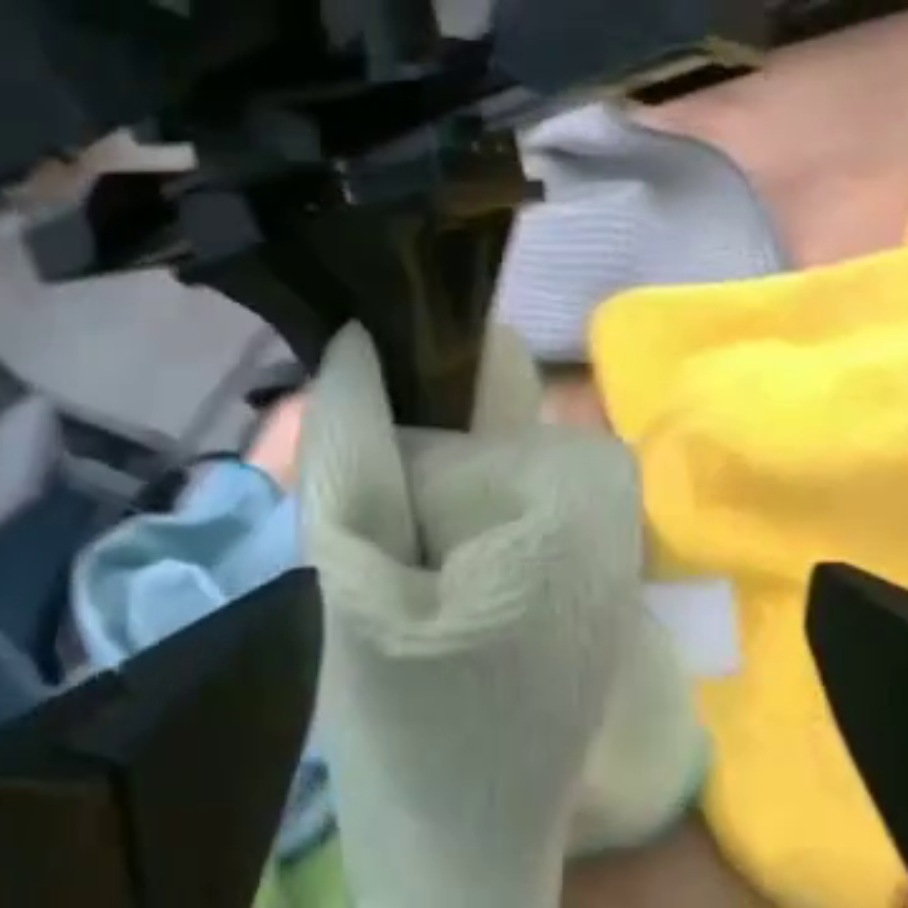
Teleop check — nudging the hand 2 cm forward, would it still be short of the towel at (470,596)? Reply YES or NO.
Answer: YES
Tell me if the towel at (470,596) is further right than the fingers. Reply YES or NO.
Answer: NO
